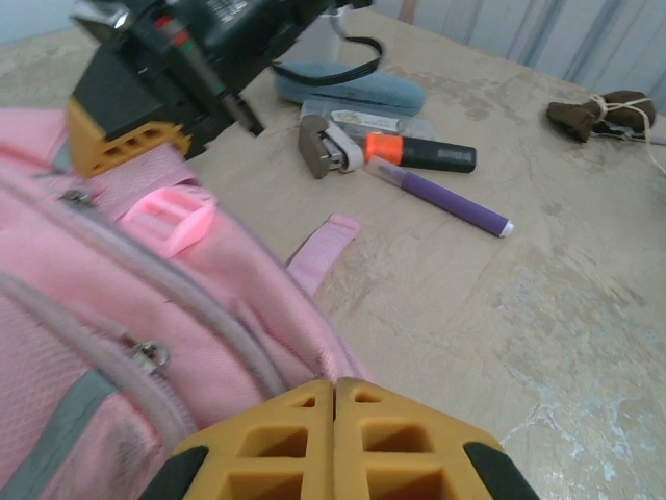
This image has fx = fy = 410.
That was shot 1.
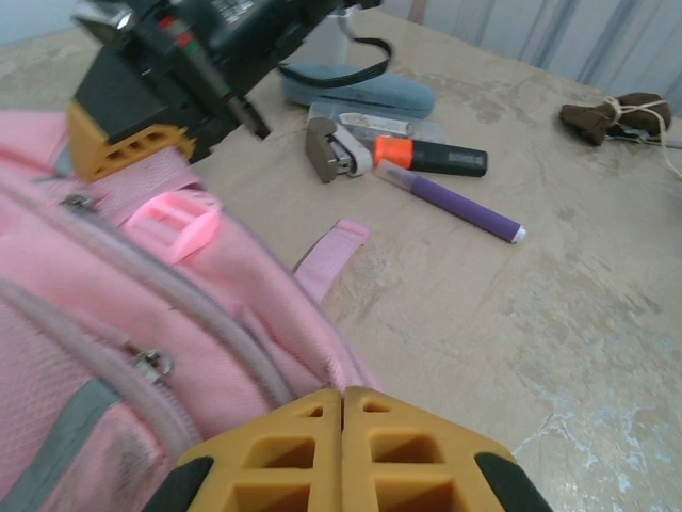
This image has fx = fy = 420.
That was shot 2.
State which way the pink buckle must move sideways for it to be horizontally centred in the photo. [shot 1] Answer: right
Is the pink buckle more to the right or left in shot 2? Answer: left
